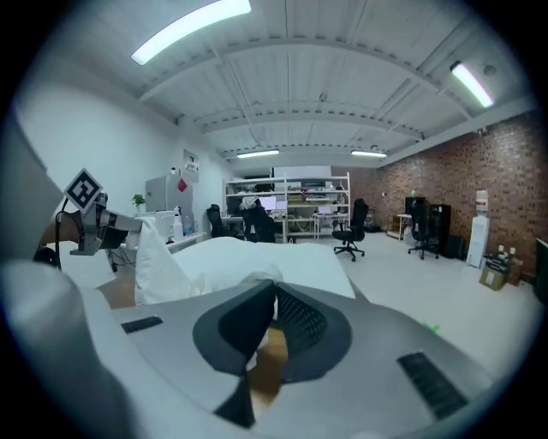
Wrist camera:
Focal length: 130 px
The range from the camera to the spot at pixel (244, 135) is 9.4 ft.
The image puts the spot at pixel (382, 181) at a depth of 12.3 ft.
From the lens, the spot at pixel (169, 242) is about 2.7 ft away.
